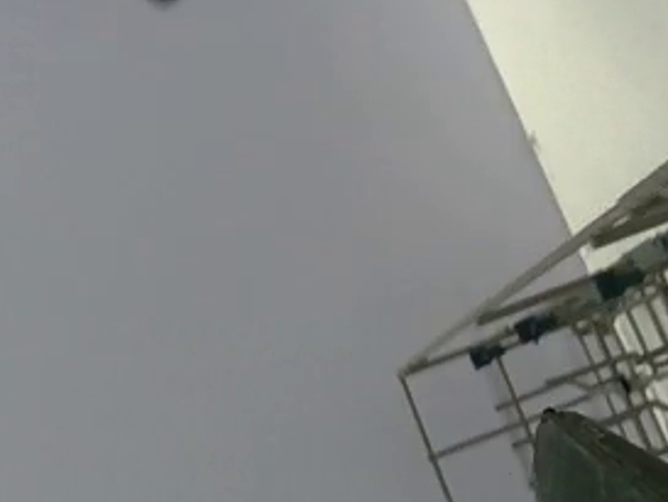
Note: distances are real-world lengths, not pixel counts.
Prompt: How much is the distance from the spot at 248,128 to the spot at 23,302?
Response: 0.207 m

Prompt: Depth comparison between the spot at 356,500 and the spot at 632,483: which is farther?
Response: the spot at 356,500

Prompt: How much distance separates the camera from the spot at 436,478?
Response: 0.657 m

